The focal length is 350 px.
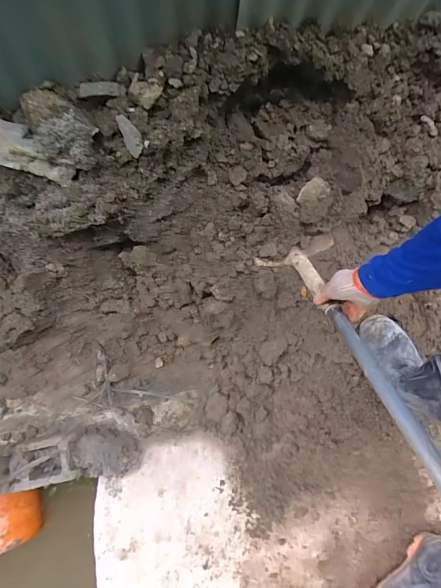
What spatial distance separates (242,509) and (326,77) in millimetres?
1109

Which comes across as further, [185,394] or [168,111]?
[185,394]

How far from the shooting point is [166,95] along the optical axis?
0.756 meters

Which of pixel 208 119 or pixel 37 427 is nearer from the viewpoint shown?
pixel 208 119

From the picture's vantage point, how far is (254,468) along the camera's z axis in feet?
3.142

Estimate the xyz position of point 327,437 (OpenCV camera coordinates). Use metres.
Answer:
(0.300, 0.404, 0.968)

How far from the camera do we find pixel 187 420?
1.099 meters

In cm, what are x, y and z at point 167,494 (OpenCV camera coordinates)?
(-14.3, 54.3, 93.6)

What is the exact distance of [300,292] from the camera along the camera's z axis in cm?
93.8

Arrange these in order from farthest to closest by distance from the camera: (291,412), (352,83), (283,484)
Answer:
(291,412)
(283,484)
(352,83)

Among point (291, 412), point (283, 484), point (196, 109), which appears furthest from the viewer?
point (291, 412)

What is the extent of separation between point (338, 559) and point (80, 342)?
92.5 centimetres

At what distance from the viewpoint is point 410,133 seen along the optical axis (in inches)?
34.80

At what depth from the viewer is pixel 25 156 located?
765 mm

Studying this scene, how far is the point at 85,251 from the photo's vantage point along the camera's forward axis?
3.189 feet

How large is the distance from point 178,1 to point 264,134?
36.0cm

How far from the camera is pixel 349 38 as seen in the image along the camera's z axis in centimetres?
84.1

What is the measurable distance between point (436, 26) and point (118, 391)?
1288 millimetres

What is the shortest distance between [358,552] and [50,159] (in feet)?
3.934

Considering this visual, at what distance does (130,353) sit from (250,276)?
1.502 ft

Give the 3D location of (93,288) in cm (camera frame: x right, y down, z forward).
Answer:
(-38.5, -1.6, 105.0)

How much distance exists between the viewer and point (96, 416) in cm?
110.3

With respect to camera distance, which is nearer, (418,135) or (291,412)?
(418,135)
